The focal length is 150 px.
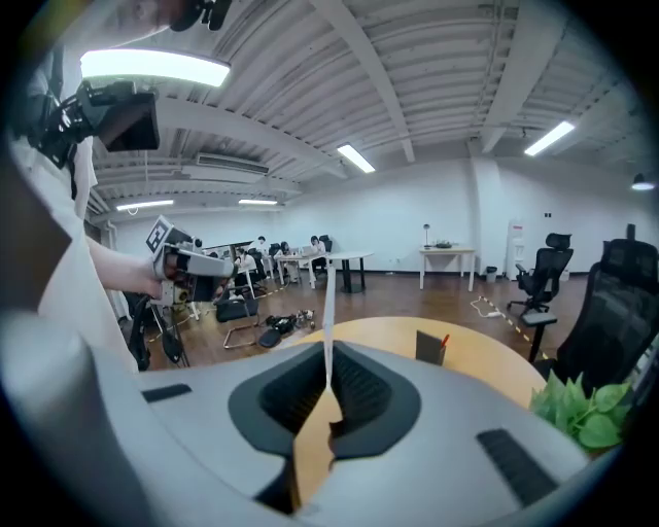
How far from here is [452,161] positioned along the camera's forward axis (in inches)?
98.38

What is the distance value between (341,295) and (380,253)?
5.570 feet

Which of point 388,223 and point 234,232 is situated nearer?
point 388,223

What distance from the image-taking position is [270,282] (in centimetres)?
470.6

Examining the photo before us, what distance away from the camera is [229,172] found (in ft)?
8.088

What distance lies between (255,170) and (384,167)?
2.947m

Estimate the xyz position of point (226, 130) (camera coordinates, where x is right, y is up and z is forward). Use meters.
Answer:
(-1.298, 1.671, 1.405)

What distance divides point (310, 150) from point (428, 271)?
3.739 m

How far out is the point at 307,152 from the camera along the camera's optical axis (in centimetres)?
260.8

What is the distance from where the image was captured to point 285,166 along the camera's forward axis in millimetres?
3407

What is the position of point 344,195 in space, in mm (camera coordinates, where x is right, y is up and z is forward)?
(452, 1853, 4128)

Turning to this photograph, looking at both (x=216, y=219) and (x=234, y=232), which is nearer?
(x=216, y=219)

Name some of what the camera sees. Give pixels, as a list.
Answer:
- thin white card [326, 309]

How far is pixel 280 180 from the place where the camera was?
4.145 m

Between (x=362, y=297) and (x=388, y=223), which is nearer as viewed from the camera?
(x=362, y=297)

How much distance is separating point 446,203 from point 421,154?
1.239m

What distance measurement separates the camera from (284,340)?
1876 mm

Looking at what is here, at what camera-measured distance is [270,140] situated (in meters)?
1.951
